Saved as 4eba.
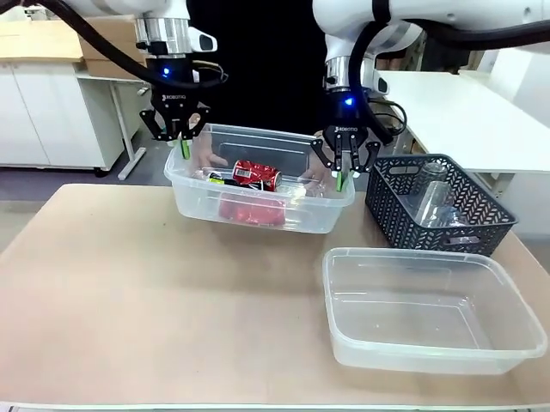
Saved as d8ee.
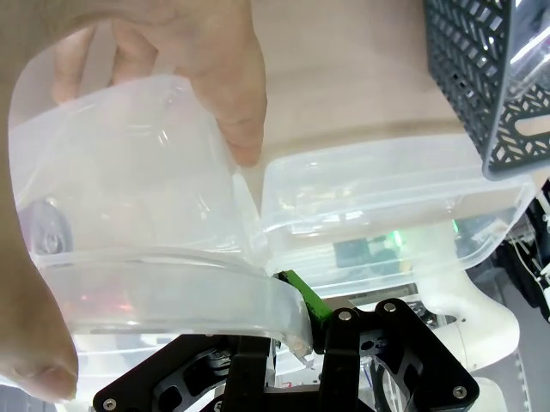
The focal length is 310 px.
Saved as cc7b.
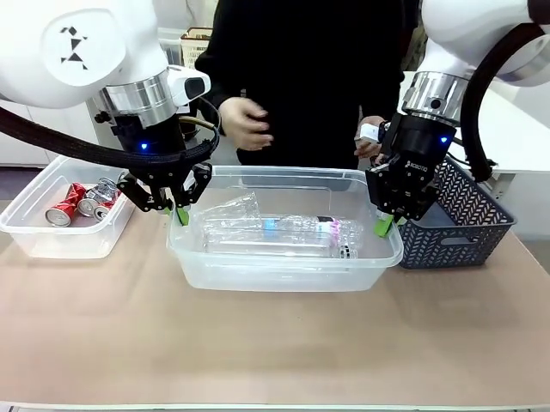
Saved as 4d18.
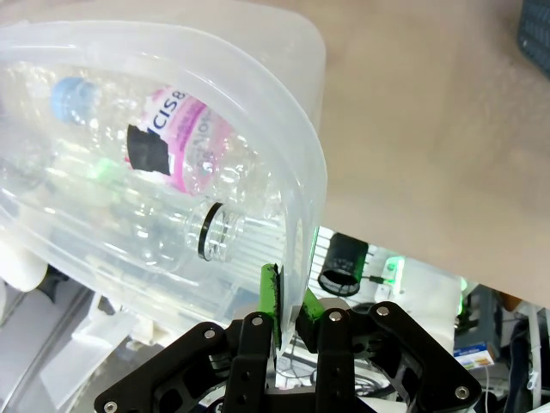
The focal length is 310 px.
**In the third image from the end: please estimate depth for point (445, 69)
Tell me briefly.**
Roughly 21.5 centimeters.

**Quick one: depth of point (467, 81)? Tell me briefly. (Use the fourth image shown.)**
Roughly 23.0 centimeters.

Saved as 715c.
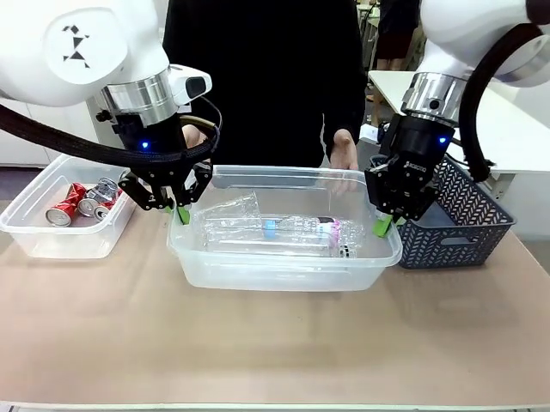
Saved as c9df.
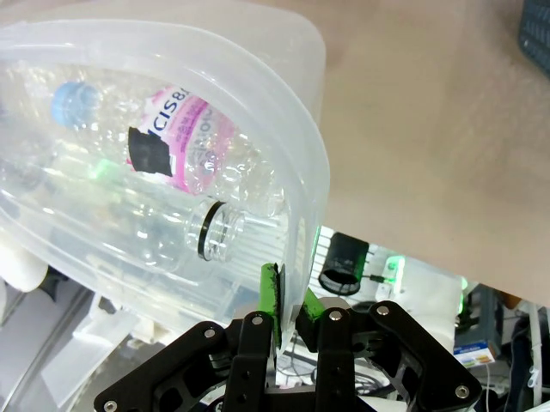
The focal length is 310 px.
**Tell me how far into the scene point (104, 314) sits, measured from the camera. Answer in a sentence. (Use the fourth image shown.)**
The depth is 86.3 centimeters.

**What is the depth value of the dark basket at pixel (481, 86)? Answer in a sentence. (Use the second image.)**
I'd say 16.6 centimeters.

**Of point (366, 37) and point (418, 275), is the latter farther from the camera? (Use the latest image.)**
Yes

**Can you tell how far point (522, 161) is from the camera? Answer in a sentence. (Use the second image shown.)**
It's roughly 19.9 centimeters from the lens.

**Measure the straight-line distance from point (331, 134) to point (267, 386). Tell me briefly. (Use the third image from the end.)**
About 27.9 centimeters apart.

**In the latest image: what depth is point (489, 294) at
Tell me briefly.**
Close to 137.6 centimeters.

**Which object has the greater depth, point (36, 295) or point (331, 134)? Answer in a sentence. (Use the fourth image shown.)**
That's point (36, 295).

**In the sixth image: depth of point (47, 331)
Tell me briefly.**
Close to 209.8 centimeters.

